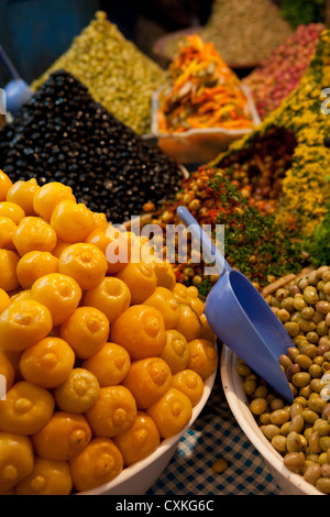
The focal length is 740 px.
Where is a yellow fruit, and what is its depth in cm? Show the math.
Location: (62, 437)
Edge pixels: (35, 450), (88, 425)
Size in pixels = sqrt((88 - 35)**2 + (450 - 425)**2) = 59 px
Actual size ~ 5.5 cm
Depth = focal length * actual size / size in pixels = 740 * 5.5 / 59 = 69.0 cm
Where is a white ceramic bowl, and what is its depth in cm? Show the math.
Location: (254, 431)
Edge pixels: (222, 350), (296, 494)
Size in pixels = sqrt((296 - 222)**2 + (494 - 350)**2) = 162 px
Actual size ~ 17.5 cm
Depth = focal length * actual size / size in pixels = 740 * 17.5 / 162 = 79.9 cm
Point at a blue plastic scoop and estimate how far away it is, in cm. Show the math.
Location: (243, 317)
Edge pixels: (182, 207), (292, 400)
Size in pixels = sqrt((292 - 182)**2 + (400 - 207)**2) = 222 px
Actual size ~ 25.2 cm
Depth = focal length * actual size / size in pixels = 740 * 25.2 / 222 = 84.0 cm
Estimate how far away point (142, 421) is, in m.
0.747
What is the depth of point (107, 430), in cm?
72.3
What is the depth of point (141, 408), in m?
0.762
